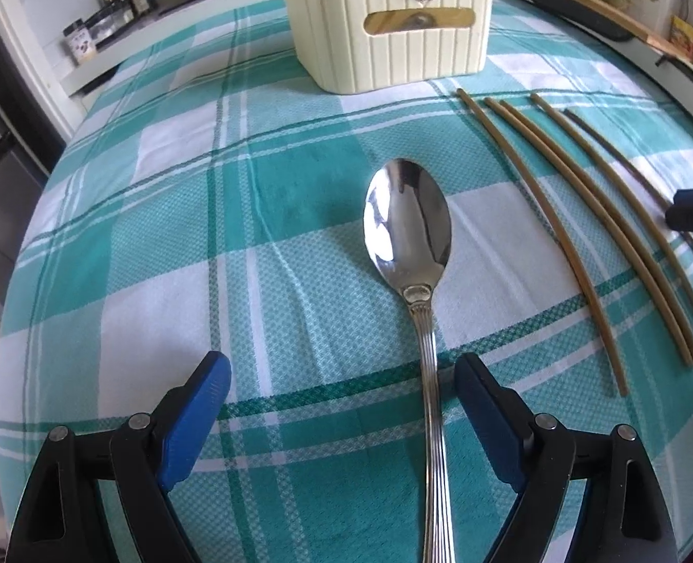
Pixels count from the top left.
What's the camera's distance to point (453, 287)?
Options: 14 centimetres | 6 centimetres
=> 14 centimetres
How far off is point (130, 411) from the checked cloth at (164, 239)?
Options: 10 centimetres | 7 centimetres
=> 10 centimetres
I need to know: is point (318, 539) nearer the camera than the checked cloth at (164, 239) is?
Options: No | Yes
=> Yes
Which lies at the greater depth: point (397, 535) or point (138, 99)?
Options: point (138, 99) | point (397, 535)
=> point (138, 99)
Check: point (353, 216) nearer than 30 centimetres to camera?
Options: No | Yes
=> Yes
